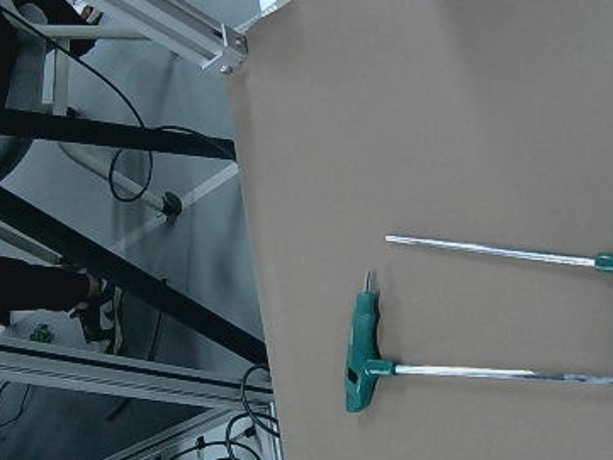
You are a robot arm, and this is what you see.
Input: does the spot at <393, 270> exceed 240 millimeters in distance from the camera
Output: yes
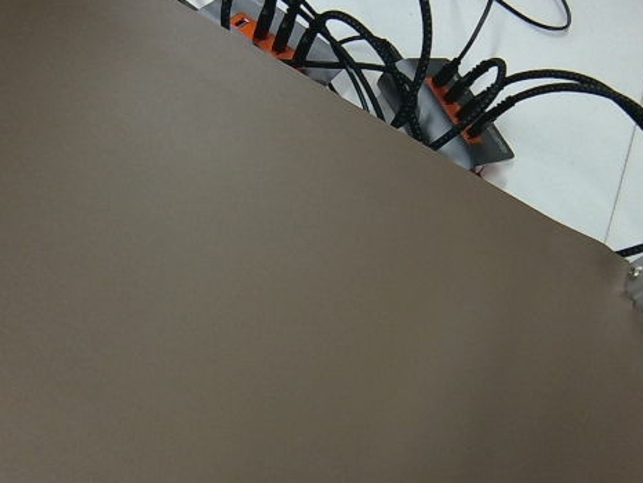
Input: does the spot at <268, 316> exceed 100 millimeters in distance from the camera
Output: yes
